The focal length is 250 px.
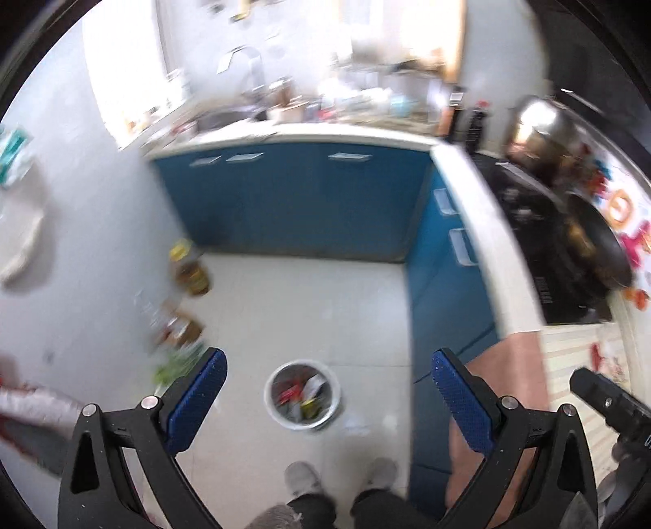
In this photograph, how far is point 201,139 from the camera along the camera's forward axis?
0.797 metres

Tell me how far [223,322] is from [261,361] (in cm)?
29.6

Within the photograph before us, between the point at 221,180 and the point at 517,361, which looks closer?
the point at 517,361

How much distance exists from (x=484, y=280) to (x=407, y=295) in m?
0.712

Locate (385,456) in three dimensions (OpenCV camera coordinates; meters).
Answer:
(0.245, 0.741, 0.811)

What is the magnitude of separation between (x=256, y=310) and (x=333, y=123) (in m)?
0.932

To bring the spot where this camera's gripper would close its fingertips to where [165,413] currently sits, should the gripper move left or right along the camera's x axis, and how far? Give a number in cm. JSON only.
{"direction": "left", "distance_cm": 5.3}

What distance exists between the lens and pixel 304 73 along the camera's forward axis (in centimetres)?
95.3

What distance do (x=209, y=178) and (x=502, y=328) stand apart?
114.3cm

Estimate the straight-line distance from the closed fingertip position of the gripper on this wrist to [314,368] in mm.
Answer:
756

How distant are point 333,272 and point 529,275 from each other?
1025mm

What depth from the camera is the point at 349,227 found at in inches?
45.52

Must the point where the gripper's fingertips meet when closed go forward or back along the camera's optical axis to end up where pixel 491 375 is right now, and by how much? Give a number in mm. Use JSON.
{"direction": "forward", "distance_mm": 259}

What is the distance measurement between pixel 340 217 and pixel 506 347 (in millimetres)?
887

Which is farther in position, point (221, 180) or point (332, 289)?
point (332, 289)

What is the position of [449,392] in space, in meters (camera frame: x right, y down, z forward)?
(0.052, 0.049, 0.088)

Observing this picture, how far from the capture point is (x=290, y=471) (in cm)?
77.5

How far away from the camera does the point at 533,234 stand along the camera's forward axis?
483 mm

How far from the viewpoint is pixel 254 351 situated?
108.9cm

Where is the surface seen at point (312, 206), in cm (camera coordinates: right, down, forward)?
(-6.0, -30.9, 106.1)

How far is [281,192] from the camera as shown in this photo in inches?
39.59

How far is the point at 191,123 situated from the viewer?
787mm

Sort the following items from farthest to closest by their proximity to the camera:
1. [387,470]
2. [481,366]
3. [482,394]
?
[387,470], [481,366], [482,394]

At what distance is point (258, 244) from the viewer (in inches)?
51.51

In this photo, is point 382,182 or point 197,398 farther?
point 382,182

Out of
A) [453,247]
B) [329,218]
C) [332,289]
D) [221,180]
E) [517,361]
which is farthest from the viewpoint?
[332,289]

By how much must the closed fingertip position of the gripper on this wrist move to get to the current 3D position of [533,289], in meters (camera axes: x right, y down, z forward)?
(0.433, -0.010, 0.257)
